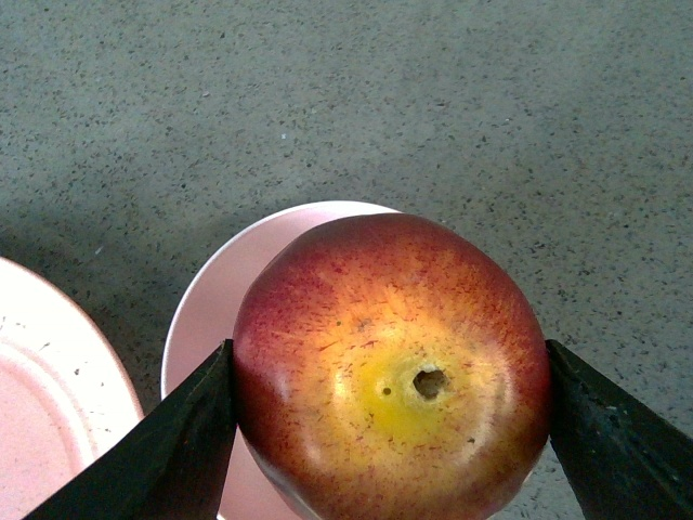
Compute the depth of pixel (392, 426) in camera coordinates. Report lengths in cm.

7.8 centimetres

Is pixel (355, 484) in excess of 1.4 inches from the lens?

Yes

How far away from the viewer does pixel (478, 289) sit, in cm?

8.6 centimetres

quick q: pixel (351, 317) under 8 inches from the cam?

Yes

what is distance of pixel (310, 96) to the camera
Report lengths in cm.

23.9 centimetres

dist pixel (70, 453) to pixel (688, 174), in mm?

326 millimetres

